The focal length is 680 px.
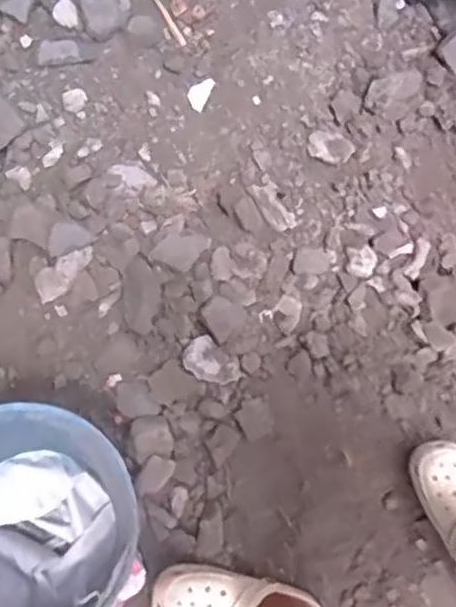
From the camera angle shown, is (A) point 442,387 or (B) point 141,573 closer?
(B) point 141,573

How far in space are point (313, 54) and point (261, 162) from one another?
31.2 cm

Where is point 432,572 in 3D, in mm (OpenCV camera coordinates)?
(371, 488, 1338)

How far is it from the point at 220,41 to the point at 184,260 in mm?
540

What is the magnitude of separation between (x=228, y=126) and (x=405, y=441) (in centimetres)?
70.5

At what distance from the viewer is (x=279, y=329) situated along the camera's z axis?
130.3 centimetres

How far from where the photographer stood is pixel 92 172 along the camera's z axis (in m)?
1.286

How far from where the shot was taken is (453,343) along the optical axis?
1345 mm

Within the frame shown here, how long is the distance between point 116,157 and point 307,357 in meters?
0.536

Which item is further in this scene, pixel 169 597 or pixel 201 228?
pixel 201 228

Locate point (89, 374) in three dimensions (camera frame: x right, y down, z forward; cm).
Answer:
(-25.3, 12.7, 123.1)

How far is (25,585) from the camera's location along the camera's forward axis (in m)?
1.144

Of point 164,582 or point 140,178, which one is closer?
point 164,582

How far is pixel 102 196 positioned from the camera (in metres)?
1.269

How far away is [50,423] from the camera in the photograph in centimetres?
97.2

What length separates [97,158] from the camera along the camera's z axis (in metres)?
1.297

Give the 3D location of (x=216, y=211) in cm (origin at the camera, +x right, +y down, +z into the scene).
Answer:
(-2.3, -17.8, 129.0)

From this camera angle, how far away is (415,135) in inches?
58.44

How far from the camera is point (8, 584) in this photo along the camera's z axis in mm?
1140

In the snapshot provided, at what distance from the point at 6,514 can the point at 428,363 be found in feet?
2.668

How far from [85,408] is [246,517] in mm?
348
